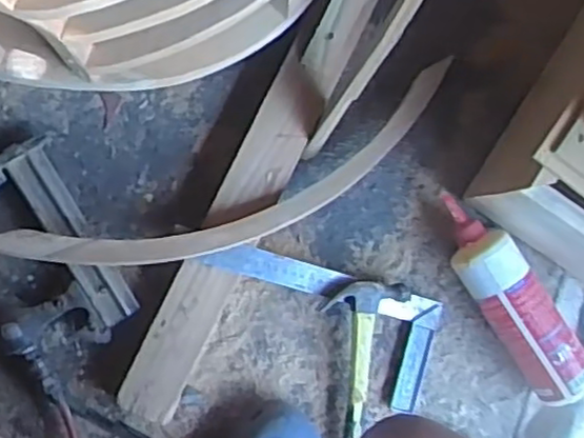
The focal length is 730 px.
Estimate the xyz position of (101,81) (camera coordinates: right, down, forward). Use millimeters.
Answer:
(-157, -113, 594)

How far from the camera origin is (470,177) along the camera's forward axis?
779 millimetres

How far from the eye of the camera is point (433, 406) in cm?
77.2

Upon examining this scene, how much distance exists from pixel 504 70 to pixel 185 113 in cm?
34.2

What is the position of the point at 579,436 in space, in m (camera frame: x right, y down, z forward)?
(0.296, 0.224, 0.765)

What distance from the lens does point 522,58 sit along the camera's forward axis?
77.4 cm

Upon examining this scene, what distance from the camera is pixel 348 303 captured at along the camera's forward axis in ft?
2.419

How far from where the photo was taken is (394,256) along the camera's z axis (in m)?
0.773

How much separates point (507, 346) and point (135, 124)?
1.471 feet

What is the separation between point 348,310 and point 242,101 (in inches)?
9.38

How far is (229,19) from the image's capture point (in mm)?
568

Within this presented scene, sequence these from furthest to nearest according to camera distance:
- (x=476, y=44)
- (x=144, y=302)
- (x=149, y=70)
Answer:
(x=476, y=44)
(x=144, y=302)
(x=149, y=70)

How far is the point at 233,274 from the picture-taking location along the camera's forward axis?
71.8cm

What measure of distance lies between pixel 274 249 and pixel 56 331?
0.236 metres

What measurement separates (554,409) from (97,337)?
46.4 centimetres

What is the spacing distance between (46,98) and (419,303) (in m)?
0.438

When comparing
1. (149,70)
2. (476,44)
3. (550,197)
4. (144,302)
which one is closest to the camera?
(149,70)

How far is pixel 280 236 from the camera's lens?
2.510 feet

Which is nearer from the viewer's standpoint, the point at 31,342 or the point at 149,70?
the point at 149,70

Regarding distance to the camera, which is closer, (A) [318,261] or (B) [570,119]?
(B) [570,119]

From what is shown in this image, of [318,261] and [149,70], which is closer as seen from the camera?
[149,70]

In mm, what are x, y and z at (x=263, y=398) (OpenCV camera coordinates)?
(-29, 185, 751)

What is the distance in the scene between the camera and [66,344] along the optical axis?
0.728 metres
